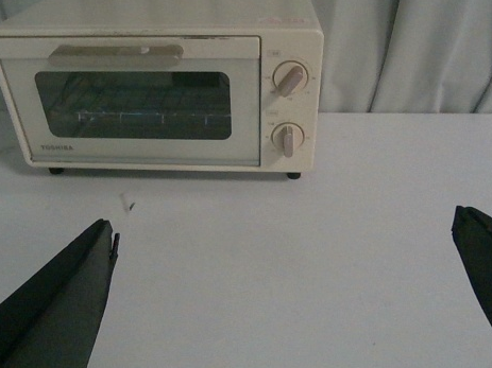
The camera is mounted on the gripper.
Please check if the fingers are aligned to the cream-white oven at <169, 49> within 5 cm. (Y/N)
N

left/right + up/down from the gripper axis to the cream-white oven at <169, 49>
left by 0.069 m; down by 0.068 m

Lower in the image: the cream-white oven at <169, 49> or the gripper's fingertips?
the gripper's fingertips

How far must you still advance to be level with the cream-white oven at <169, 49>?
0.313 m

